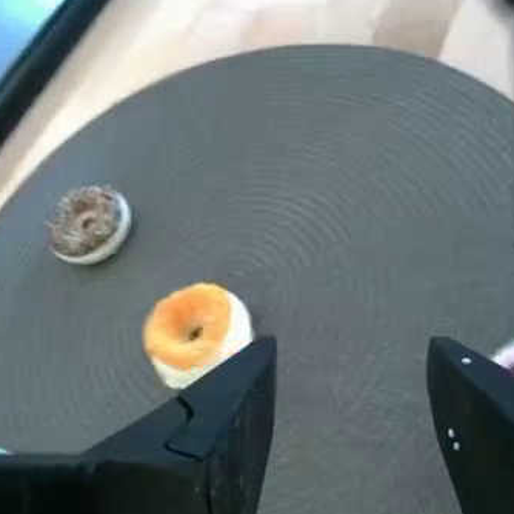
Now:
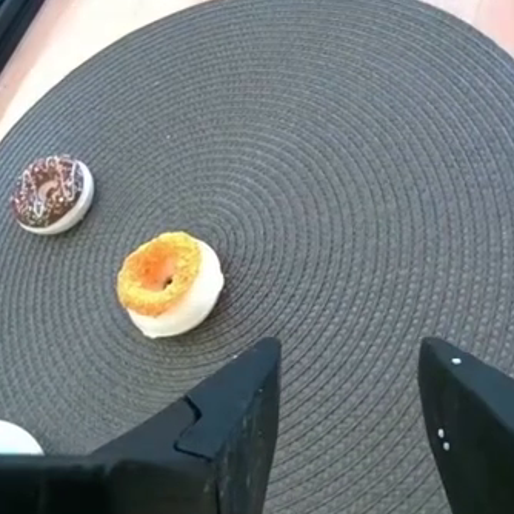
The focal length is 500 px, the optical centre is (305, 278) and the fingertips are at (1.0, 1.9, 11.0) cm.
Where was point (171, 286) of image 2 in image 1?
[199, 340]
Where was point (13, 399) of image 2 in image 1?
[26, 429]
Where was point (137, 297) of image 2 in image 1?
[163, 347]
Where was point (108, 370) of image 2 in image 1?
[125, 413]
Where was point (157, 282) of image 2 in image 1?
[185, 333]
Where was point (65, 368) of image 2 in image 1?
[82, 404]
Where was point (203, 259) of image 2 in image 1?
[233, 316]
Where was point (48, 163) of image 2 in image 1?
[89, 194]
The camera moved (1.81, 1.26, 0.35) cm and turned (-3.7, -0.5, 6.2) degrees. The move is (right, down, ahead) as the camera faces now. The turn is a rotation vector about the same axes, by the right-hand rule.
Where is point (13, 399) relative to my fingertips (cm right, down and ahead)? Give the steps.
Match in image 1: (26, 429)
Lens distortion: small
Corrected for the turn = (26, 429) rotated by (3.7, 0.5, -6.2) degrees = (53, 422)
Shift in x = 53 - 13 = 40 px
Pixels from centre = 53 - 305 = -252 px
Depth = (focal length * move right - pixels from centre * move ahead) / shift = (500 * 1.81 - (-252) * 0.35) / 40 = (905 - (-88.2)) / 40 = 993.2 / 40 = 24.8 cm
Right of the camera ≈ -14.7 cm
Down from the camera ≈ 6.1 cm
From the fingertips = (right, down, depth) - fingertips = (-14.7, 6.1, 24.8) - (1.0, 1.9, 11.0) = (-15.7, 4.2, 13.8) cm
If I closed now, would that point be between the fingertips? no
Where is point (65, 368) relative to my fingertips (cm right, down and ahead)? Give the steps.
Match in image 1: (82, 404)
Lens distortion: small
Corrected for the turn = (82, 404) rotated by (3.7, 0.5, -6.2) degrees = (103, 392)
Shift in x = 103 - 65 = 38 px
Pixels from centre = 103 - 305 = -202 px
Depth = (focal length * move right - pixels from centre * move ahead) / shift = (500 * 1.81 - (-202) * 0.35) / 38 = (905 - (-70.7)) / 38 = 975.7 / 38 = 25.7 cm
Right of the camera ≈ -12.5 cm
Down from the camera ≈ 4.7 cm
From the fingertips = (right, down, depth) - fingertips = (-12.5, 4.7, 25.7) - (1.0, 1.9, 11.0) = (-13.5, 2.8, 14.7) cm
If I closed now, would that point be between the fingertips? no
